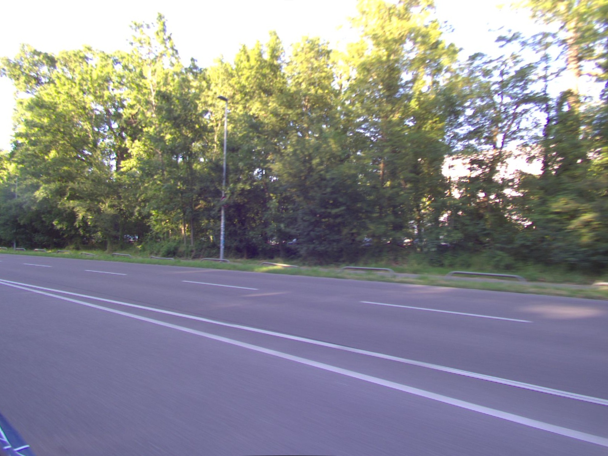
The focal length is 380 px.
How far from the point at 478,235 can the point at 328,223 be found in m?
6.16

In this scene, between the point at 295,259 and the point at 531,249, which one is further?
the point at 295,259

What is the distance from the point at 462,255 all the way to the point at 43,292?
1394cm

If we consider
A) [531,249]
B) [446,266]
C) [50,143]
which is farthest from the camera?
[50,143]

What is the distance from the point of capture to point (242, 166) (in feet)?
57.0

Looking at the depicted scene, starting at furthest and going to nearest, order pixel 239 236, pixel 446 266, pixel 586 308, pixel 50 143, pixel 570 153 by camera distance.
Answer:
pixel 50 143 → pixel 239 236 → pixel 570 153 → pixel 446 266 → pixel 586 308

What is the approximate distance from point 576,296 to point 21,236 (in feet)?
139

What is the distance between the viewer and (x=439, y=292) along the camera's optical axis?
9.20 meters

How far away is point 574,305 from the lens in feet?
24.7

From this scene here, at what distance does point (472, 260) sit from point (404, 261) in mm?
2606

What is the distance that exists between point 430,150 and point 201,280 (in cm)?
1115

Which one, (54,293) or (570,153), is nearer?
(54,293)

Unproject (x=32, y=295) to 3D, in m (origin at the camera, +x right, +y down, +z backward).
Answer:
(-6.60, 1.58, -8.99)

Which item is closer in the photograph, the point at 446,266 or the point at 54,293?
the point at 54,293

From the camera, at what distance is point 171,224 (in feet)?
82.9

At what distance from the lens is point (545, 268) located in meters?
13.1

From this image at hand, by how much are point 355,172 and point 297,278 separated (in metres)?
6.13

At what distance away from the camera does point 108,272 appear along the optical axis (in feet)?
46.6

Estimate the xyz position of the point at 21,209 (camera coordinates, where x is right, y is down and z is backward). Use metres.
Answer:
(-24.26, -1.52, -31.81)

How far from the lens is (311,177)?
1681 cm

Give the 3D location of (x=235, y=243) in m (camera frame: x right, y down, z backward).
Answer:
(-3.75, 0.83, -20.52)

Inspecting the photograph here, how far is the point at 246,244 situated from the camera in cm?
2050

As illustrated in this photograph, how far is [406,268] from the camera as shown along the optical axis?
14.9 m
